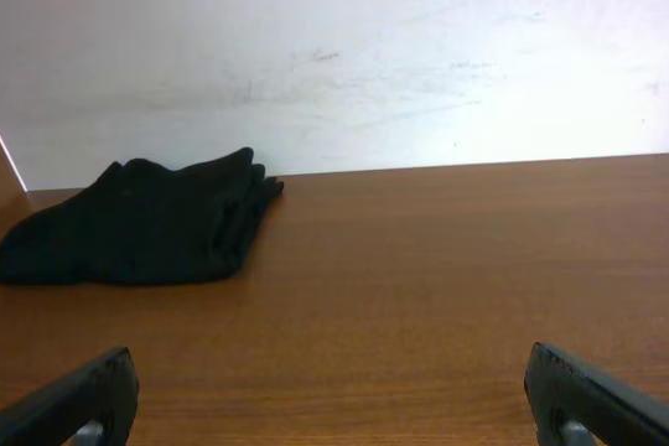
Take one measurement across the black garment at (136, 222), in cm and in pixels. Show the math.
Real size ≈ 30.5 cm
Edges: (5, 235), (265, 211)
Apparent size = √((265 − 5)² + (235 − 211)²) = 261 px
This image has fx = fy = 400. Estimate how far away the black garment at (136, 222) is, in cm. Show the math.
Depth = focal length × real size / apparent size = 400 × 30.5 / 261 = 46.7 cm
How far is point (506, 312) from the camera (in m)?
0.341
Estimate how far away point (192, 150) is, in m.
0.625
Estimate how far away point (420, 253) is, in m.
0.427
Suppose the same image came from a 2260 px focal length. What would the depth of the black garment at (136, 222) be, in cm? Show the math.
Depth = focal length × real size / apparent size = 2260 × 30.5 / 261 = 264.1 cm
